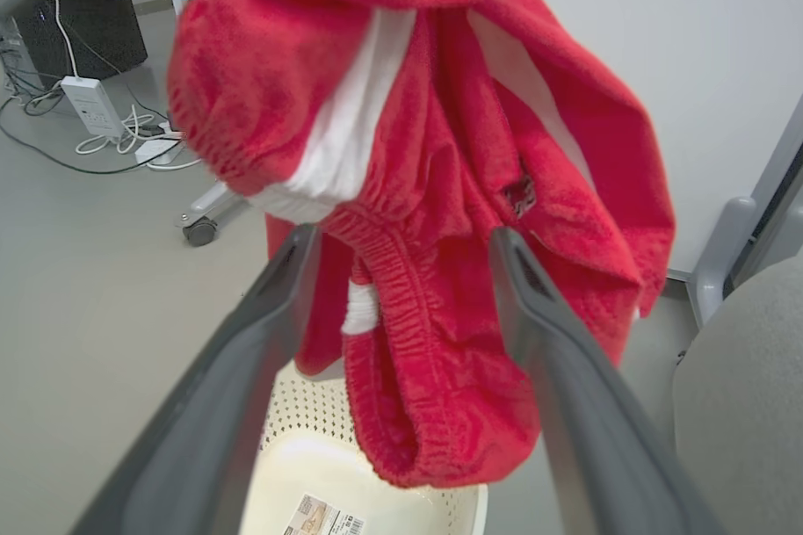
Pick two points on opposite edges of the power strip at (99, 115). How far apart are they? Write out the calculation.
Physical span ~ 19.5 cm
Endpoints: (75, 76), (114, 138)
Span in the image = sqrt((114 - 75)**2 + (138 - 76)**2) = 73 px
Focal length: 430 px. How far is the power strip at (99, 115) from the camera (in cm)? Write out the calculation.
Distance from the camera = focal length * physical span / span in the image = 430 * 19.5 / 73 = 114.9 cm
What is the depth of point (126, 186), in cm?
107.3
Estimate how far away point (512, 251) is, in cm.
9.4
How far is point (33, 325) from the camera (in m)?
0.71
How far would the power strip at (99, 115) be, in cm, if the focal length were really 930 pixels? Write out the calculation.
Distance from the camera = focal length * physical span / span in the image = 930 * 19.5 / 73 = 248.4 cm
